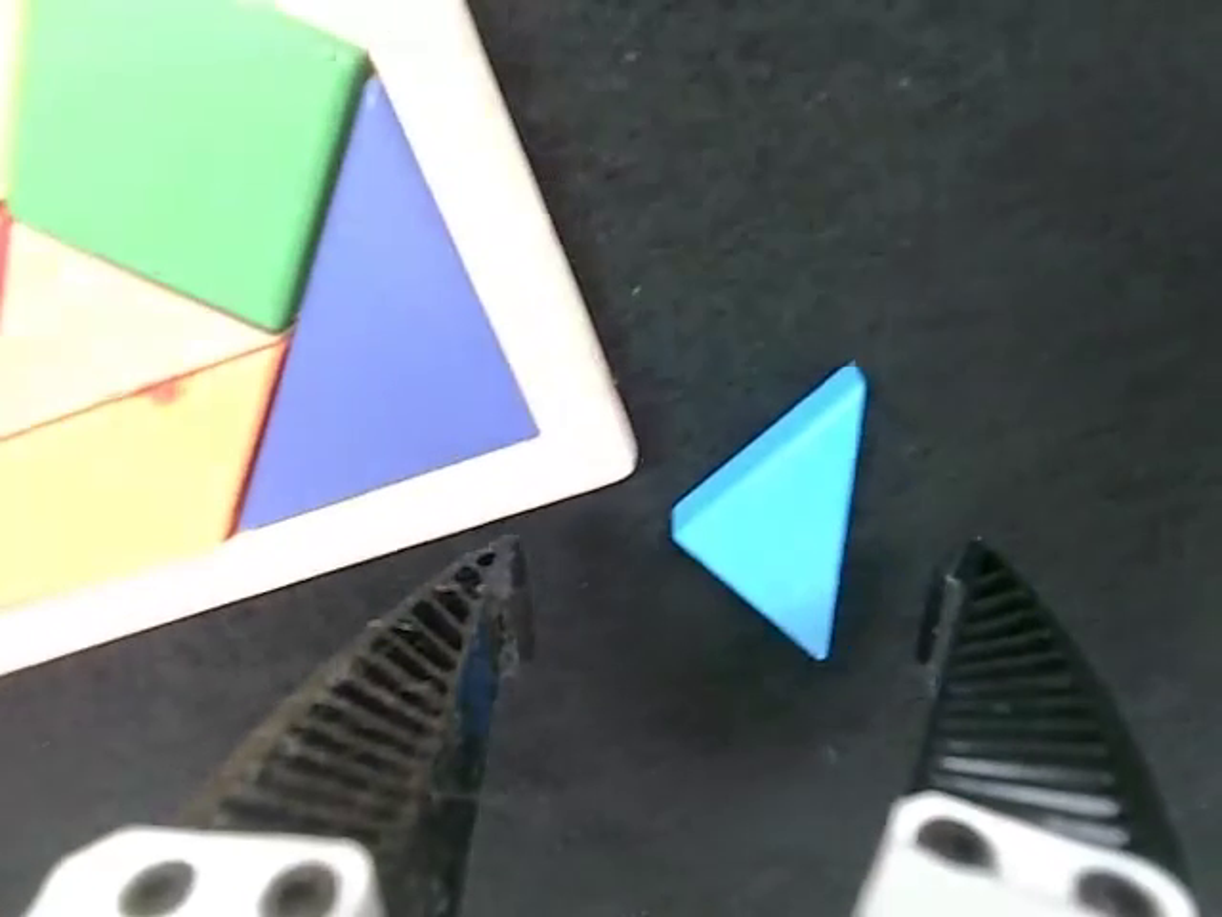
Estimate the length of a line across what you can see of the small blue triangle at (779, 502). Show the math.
Actual size ≈ 2.3 cm
Edge pixels: (693, 490), (848, 513)
Size in the image = sqrt((848 - 693)^2 + (513 - 490)^2) = 157 px
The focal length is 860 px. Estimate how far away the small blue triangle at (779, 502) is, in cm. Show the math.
Depth = focal length * actual size / size in the image = 860 * 2.3 / 157 = 12.6 cm
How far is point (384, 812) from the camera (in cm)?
8.2
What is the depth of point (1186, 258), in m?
0.115
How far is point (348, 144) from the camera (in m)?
0.106
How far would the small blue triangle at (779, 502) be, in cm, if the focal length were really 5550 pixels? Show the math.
Depth = focal length * actual size / size in the image = 5550 * 2.3 / 157 = 81.3 cm
